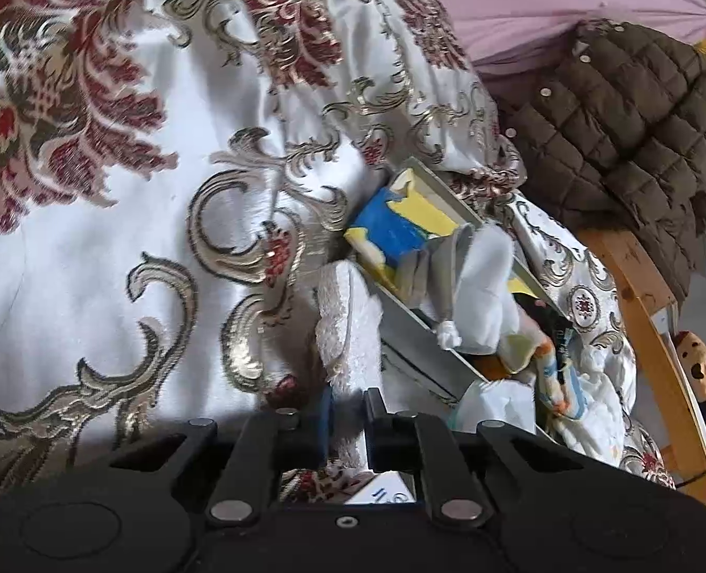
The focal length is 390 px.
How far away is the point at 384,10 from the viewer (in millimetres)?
402

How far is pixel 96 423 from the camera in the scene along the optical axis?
91 millimetres

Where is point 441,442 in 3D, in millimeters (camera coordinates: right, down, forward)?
(21, 37, 86)

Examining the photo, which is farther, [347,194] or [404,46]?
[404,46]

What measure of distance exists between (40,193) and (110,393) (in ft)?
0.263

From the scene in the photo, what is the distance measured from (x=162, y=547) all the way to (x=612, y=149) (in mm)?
917

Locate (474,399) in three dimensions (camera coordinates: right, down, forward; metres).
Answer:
(0.065, 0.060, 0.197)

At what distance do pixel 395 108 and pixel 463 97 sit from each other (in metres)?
0.152

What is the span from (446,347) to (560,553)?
0.210m

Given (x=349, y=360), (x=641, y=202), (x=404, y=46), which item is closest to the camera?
(x=349, y=360)

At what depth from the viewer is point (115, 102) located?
0.156m

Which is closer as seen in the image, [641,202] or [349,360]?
[349,360]

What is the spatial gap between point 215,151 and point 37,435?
16.7 cm

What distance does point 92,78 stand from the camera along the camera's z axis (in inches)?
5.54

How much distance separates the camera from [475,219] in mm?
470

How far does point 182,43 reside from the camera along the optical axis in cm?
22.1

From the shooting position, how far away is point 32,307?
0.298ft

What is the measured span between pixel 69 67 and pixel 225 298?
0.132 m

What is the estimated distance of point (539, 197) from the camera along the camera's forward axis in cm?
72.9

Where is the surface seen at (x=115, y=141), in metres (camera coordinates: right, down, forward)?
(-0.110, -0.069, 0.150)

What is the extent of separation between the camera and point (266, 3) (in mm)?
308

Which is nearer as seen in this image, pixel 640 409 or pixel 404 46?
pixel 404 46

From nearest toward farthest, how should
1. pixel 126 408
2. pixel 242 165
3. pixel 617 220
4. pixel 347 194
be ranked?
pixel 126 408 → pixel 242 165 → pixel 347 194 → pixel 617 220
